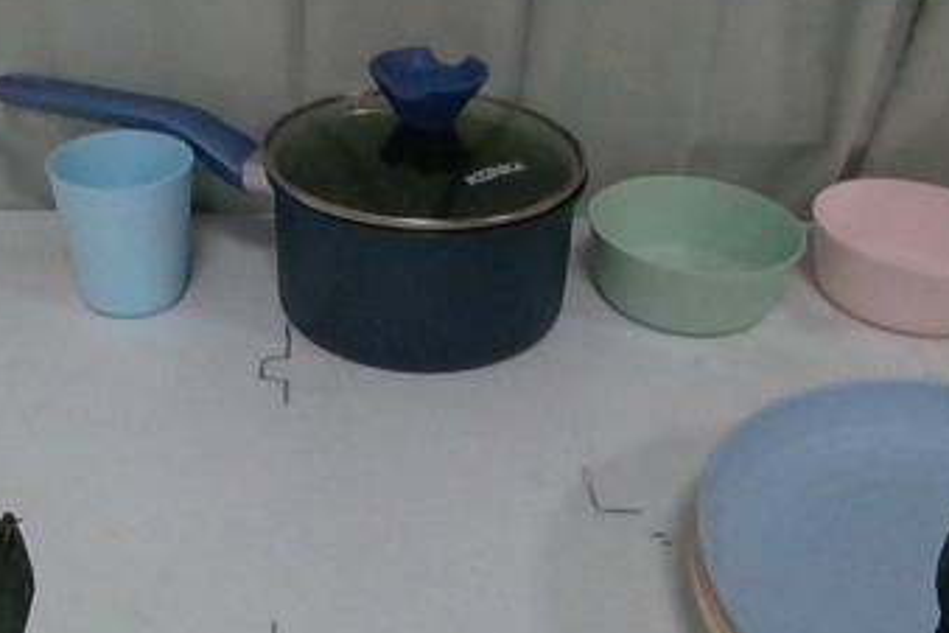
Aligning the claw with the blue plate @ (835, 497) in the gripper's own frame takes 19.5 centimetres to the right and 24.3 centimetres down.
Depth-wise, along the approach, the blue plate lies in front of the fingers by 28.8 centimetres.
